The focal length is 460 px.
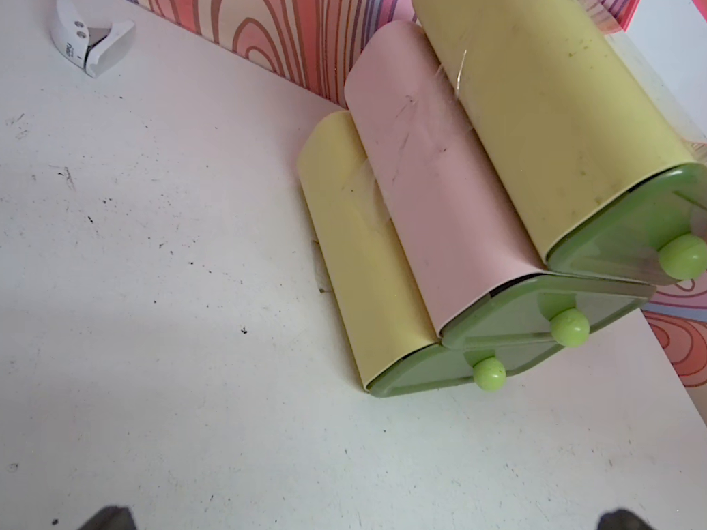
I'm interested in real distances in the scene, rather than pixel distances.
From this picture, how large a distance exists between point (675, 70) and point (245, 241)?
48.7 centimetres

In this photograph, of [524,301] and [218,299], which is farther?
[218,299]

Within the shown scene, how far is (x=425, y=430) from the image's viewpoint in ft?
1.080

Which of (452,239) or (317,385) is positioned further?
(317,385)

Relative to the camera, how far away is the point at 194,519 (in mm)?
219

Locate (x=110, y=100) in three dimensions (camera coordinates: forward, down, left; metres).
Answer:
(0.336, -0.108, 0.170)

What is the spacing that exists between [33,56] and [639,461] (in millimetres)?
634

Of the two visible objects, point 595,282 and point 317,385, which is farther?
point 317,385

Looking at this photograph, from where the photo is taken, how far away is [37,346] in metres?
0.224

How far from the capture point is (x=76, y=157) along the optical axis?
294mm

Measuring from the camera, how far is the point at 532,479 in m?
0.364

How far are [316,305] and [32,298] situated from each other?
16.8cm

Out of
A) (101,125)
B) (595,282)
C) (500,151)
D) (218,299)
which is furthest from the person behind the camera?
(101,125)

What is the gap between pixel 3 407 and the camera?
0.204 meters

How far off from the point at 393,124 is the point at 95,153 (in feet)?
0.626

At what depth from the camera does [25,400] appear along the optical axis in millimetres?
209

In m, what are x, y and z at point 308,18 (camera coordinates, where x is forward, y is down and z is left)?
(0.487, -0.240, 0.044)

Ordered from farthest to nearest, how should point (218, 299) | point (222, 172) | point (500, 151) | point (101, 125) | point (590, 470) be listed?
point (590, 470) → point (222, 172) → point (101, 125) → point (218, 299) → point (500, 151)

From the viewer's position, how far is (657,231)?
21.7 centimetres

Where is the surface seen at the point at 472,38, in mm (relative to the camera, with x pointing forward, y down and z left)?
(242, -112, -64)

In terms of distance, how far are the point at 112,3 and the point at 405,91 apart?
277mm

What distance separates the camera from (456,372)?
32.3 cm

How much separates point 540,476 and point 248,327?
268 millimetres
